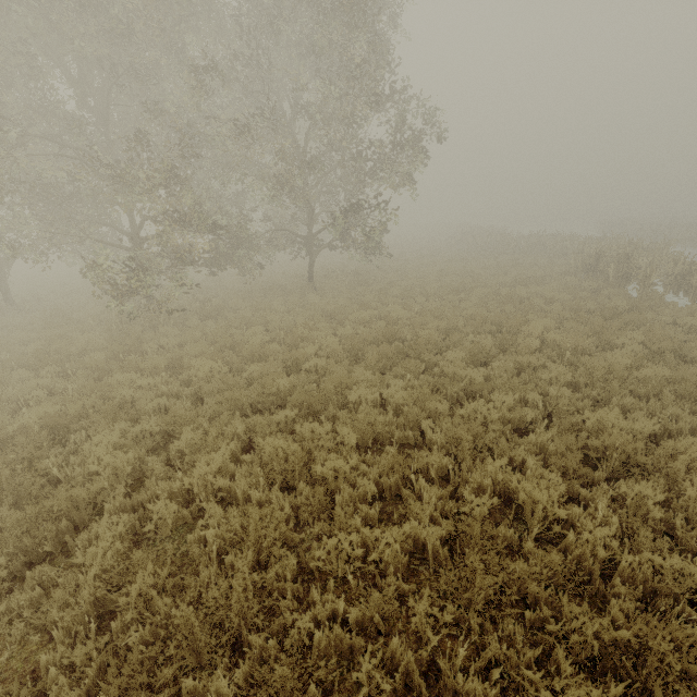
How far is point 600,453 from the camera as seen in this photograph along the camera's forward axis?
16.9 feet

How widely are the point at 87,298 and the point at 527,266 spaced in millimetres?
24050

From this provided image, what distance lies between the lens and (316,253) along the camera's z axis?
1734 cm

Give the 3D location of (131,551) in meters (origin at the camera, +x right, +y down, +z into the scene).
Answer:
(-2.66, 2.48, 4.26)

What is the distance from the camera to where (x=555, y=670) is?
2.99m

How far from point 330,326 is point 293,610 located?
9009 mm

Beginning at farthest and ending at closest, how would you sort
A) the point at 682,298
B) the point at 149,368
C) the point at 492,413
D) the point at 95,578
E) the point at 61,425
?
1. the point at 682,298
2. the point at 149,368
3. the point at 61,425
4. the point at 492,413
5. the point at 95,578

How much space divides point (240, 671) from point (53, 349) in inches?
426

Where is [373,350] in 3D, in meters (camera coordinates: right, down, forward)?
(0.63, 0.04, 9.00)

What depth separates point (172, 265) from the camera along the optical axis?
13641 mm

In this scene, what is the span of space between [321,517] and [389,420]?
215cm

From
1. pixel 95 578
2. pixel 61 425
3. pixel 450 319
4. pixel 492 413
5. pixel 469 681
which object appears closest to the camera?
pixel 469 681

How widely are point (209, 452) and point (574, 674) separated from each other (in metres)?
4.98

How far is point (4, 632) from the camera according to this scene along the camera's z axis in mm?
3422

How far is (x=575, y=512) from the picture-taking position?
4.28 meters

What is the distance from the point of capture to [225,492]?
500 cm

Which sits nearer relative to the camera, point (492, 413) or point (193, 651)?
point (193, 651)

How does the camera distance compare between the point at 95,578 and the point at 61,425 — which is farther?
the point at 61,425

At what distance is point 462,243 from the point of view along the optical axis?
110ft

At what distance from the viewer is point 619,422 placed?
588cm

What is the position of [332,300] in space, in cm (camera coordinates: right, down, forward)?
(-66, -204, 1467)

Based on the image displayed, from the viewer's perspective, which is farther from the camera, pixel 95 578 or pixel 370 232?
pixel 370 232

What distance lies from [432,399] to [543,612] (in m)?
3.73
